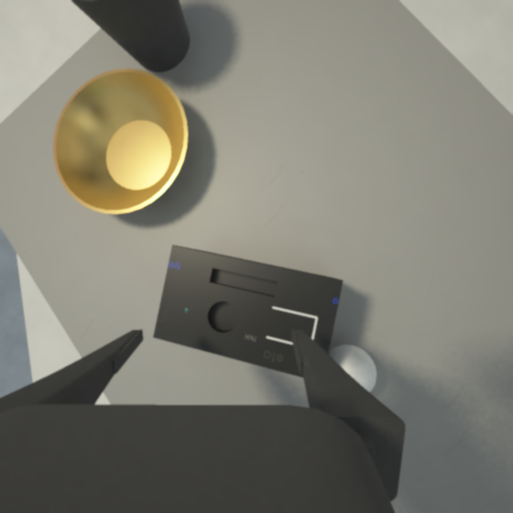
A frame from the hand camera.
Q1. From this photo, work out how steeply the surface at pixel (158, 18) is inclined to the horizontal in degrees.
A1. 82 deg.

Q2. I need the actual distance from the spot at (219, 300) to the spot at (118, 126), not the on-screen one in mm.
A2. 212 mm.

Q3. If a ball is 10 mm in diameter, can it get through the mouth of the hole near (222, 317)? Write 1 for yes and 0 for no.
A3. 1

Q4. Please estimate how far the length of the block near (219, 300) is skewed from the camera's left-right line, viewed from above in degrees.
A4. 12 deg.

